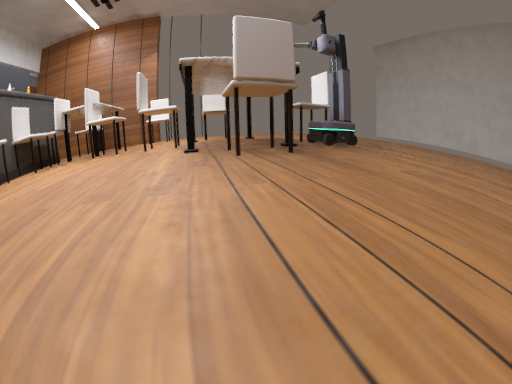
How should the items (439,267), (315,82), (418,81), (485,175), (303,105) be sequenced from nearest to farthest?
(439,267) → (485,175) → (303,105) → (315,82) → (418,81)

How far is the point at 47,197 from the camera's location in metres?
0.574

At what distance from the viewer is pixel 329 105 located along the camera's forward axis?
2318 millimetres

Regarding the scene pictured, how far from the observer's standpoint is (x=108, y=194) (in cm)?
59.0

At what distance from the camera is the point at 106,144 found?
3860 millimetres

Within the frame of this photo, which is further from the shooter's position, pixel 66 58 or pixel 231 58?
pixel 66 58

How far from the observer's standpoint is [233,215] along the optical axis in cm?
42.8

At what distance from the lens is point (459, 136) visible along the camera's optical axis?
337.7 centimetres

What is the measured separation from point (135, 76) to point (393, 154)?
4.951 meters

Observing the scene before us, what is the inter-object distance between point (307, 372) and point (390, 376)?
7.3 cm

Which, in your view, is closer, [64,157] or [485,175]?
[485,175]

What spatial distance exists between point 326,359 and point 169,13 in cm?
577.9

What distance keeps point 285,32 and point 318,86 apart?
1572mm

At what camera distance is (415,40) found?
372.7 cm

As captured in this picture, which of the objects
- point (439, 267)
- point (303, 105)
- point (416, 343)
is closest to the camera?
point (416, 343)

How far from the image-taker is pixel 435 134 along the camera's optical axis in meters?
4.120

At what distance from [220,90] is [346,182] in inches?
99.29

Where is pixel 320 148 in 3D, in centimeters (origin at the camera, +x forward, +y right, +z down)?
(167.2, 54.2, -36.6)

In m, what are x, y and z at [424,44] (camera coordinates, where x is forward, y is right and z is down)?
(3.501, 4.847, -4.243)

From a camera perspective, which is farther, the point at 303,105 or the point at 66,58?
the point at 66,58

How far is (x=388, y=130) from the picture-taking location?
5843mm

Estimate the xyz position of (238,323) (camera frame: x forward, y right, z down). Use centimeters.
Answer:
(17.6, -1.7, 12.9)

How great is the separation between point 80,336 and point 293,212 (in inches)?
16.55
